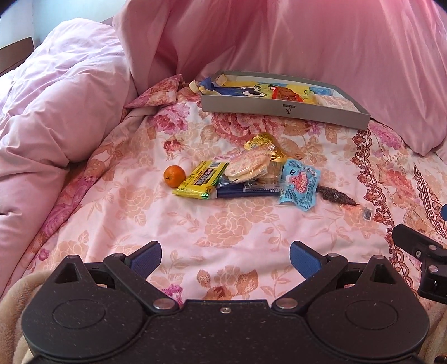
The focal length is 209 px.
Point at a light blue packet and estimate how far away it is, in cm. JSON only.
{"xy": [299, 187], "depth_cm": 31.1}
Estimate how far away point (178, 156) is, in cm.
38.0
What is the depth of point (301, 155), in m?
0.39
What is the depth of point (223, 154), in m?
0.40
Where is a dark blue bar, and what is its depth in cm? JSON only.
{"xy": [245, 193], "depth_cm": 31.8}
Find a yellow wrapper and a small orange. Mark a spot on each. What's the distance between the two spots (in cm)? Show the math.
Yellow wrapper: at (202, 180), depth: about 31.6 cm
Small orange: at (174, 176), depth: about 31.7 cm
Difference across the image: about 4.5 cm
Depth difference = 31.7 - 31.6 = 0.1 cm
Distance = sqrt(difference across the image^2 + depth difference^2) = sqrt(4.5^2 + 0.1^2) = 4.5 cm
